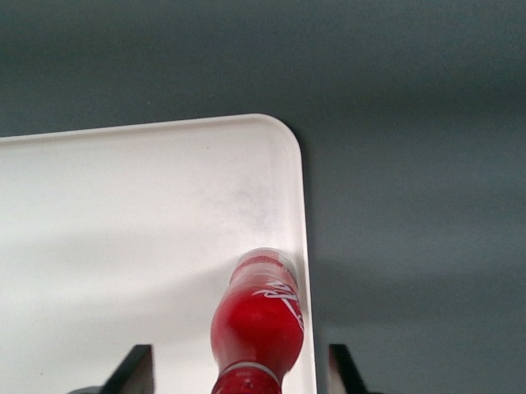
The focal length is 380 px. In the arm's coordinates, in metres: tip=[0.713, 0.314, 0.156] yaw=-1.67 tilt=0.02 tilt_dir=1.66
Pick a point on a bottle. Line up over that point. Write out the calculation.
Bottle: pixel (258, 324)
Spot straight below the gripper: (235, 358)
Gap right in the picture ≈ 0.009 m
Gap up in the picture ≈ 0.003 m
Picture right, in the arm's axes = (cos(yaw), sin(yaw)) = (cos(-1.67), sin(-1.67)) = (-0.099, -0.995)
Picture up, in the arm's axes = (-sin(yaw), cos(yaw)) = (0.995, -0.099)
Move = gap right · picture right + gap up · picture up = 0.009 · (-0.099, -0.995) + 0.003 · (0.995, -0.099) = (0.002, -0.009) m
New position = tip + move = (0.713, 0.314) + (0.002, -0.009) = (0.715, 0.305) m
Distance to move = √(0.002² + (-0.009)²) = 0.009 m
Lined up before moving (within 0.02 m)? 0.009 < 0.02, so yes
